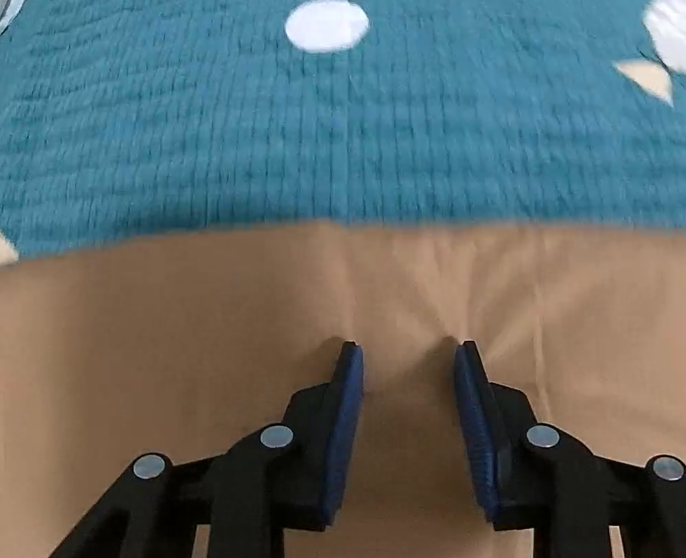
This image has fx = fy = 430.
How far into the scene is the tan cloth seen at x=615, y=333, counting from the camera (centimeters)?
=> Close to 10.4 cm.
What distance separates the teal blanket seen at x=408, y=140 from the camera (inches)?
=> 6.7 in, roughly.
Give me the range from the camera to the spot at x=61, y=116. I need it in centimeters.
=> It's about 19.4 cm away.
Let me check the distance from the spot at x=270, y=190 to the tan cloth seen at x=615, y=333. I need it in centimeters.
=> Somewhere around 13.8 cm.
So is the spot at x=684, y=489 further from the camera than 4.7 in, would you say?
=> No.
